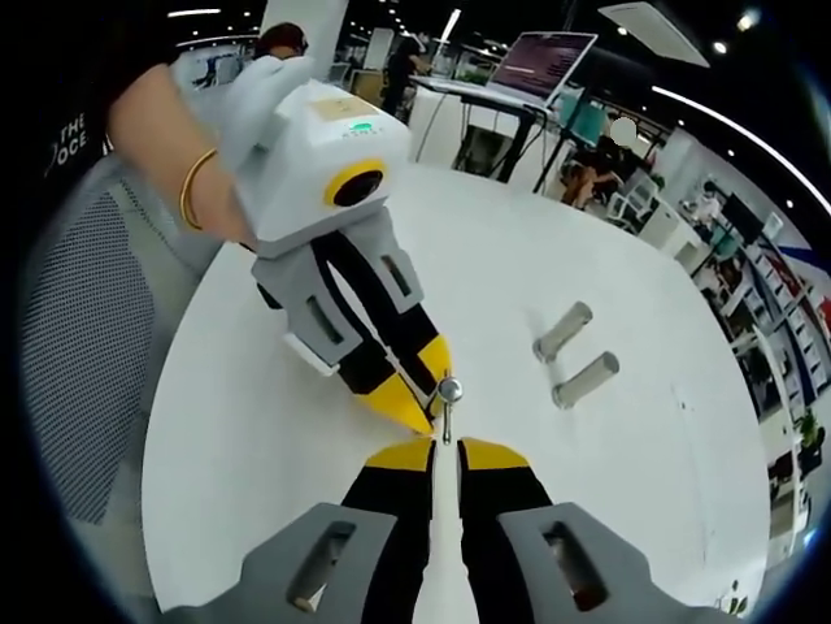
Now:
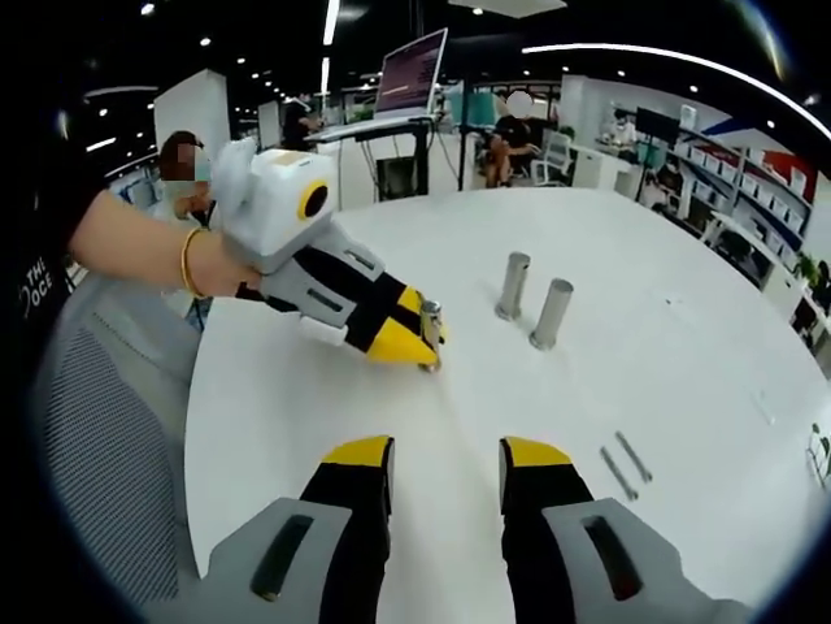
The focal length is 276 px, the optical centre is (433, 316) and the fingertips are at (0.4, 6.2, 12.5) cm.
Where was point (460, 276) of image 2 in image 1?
[514, 293]
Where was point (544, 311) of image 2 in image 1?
[580, 374]
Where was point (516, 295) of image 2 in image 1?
[560, 343]
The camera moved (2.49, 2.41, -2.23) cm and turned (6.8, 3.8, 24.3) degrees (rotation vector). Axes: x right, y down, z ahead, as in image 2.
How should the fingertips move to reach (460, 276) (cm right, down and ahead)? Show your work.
Match in image 1: (514, 293)
Lens distortion: too large to triangulate
Depth by eye ≈ 31.7 cm
Right of the camera = (x - centre x) × depth / focal length = (460 - 433) × 31.7 / 276 = 3.1 cm
Down from the camera = (y - centre y) × depth / focal length = (276 - 316) × 31.7 / 276 = -4.6 cm
From the fingertips = (right, down, depth) - fingertips = (3.1, -4.6, 31.7) - (0.4, 6.2, 12.5) = (2.7, -10.8, 19.2) cm
Would closing now pinch that exact spot? no
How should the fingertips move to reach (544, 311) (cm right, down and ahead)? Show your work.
Match in image 1: (580, 374)
Lens distortion: too large to triangulate
Depth by eye ≈ 21.6 cm
Right of the camera ≈ 9.2 cm
Down from the camera ≈ -0.4 cm
From the fingertips = (right, down, depth) - fingertips = (9.2, -0.4, 21.6) - (0.4, 6.2, 12.5) = (8.8, -6.6, 9.1) cm
Would closing now pinch that exact spot? no
